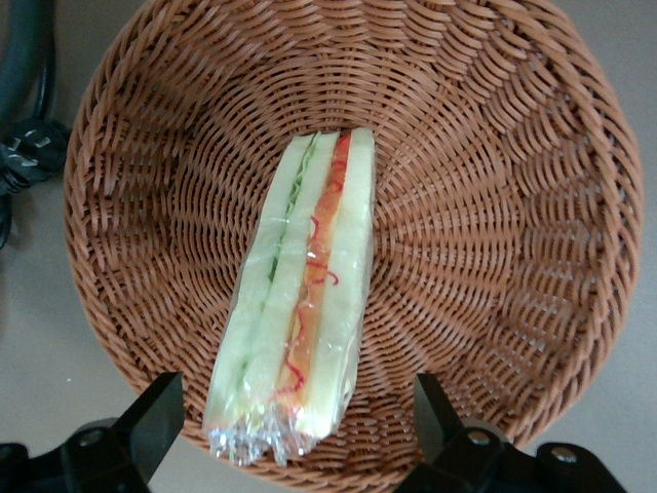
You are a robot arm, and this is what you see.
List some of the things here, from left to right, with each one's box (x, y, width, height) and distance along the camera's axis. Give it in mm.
brown wicker basket: [66, 0, 577, 492]; 221 mm
wrapped sandwich: [203, 128, 172, 337]; 146 mm

